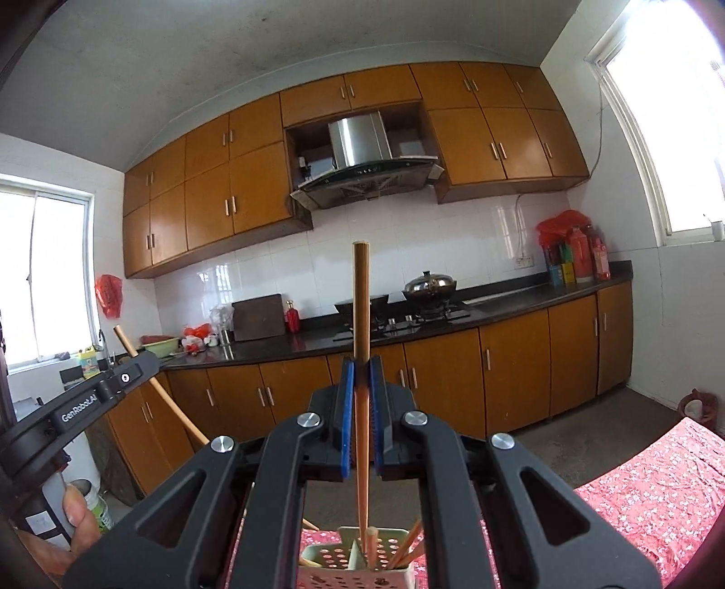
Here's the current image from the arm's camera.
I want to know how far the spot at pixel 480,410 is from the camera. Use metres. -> 1.27 meters.
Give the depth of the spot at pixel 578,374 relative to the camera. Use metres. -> 1.20 meters.
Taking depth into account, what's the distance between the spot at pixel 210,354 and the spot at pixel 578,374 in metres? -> 2.29 meters.
